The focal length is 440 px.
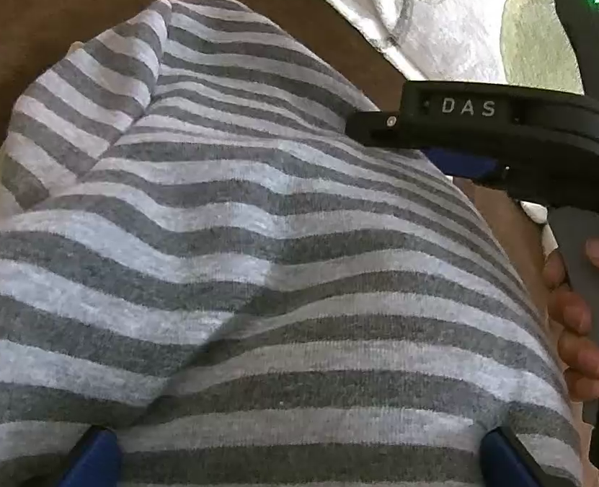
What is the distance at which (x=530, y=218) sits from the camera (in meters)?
0.498

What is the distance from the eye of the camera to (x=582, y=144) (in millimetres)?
111

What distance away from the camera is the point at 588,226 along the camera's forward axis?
5.67 inches

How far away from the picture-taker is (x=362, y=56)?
0.441 meters

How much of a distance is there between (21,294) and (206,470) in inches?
2.32

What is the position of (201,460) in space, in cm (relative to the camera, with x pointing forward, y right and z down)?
(9.2, -2.3, 5.0)

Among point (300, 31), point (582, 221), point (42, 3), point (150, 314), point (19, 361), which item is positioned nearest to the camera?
point (19, 361)

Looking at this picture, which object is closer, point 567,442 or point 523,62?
point 567,442

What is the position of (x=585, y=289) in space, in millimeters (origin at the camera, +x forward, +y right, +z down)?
(143, 109, 14)

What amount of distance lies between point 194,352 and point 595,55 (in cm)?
16.5

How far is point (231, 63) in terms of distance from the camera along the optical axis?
18.9 cm

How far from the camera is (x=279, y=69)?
190 mm

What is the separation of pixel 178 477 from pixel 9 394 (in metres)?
0.045

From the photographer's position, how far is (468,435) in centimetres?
9.3

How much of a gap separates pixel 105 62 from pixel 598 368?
0.226m

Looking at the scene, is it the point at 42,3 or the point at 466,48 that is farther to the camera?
the point at 466,48

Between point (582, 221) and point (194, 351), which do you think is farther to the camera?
point (582, 221)

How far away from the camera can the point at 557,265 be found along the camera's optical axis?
0.156 m

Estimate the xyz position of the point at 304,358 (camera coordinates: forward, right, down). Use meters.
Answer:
(0.103, 0.001, 0.027)

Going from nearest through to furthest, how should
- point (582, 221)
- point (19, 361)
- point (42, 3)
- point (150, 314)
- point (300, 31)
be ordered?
point (19, 361) → point (150, 314) → point (582, 221) → point (42, 3) → point (300, 31)

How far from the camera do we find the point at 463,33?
1.462 ft

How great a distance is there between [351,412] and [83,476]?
0.061m

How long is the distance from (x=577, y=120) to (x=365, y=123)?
0.090m
